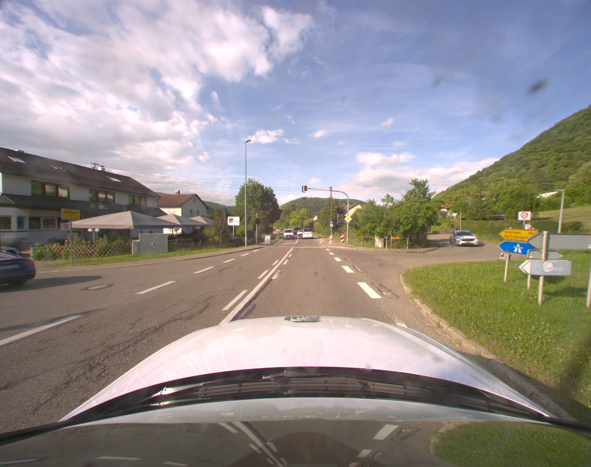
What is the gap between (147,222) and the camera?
1943cm

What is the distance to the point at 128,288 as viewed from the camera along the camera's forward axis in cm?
673

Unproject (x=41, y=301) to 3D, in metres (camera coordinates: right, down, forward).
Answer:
(-6.54, 1.74, 5.60)

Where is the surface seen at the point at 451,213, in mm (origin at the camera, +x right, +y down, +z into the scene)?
(36845, -4532, 53722)

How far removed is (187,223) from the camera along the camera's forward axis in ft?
82.8

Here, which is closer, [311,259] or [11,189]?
[311,259]

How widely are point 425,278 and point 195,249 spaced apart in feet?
60.1

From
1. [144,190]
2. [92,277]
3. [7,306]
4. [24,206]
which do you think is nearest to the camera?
[7,306]

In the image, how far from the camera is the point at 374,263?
10.5 m

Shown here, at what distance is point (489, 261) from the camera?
11080mm

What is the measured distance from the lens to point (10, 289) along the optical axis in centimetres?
724

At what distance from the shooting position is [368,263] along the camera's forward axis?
10.2 metres

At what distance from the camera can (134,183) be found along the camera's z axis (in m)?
33.9

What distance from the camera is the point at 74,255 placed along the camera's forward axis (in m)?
15.8

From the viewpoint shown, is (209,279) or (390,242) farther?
(390,242)

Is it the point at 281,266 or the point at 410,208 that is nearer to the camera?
the point at 281,266

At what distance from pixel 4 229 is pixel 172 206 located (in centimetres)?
2429

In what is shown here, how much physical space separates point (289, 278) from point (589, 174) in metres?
76.9

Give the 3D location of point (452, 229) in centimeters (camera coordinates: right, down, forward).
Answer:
(3135, -47, 4535)

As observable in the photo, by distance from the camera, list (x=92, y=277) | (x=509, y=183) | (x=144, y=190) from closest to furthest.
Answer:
(x=92, y=277) < (x=144, y=190) < (x=509, y=183)

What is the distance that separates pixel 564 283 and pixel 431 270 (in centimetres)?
340

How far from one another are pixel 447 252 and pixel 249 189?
2164 inches

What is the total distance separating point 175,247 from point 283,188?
2645 cm
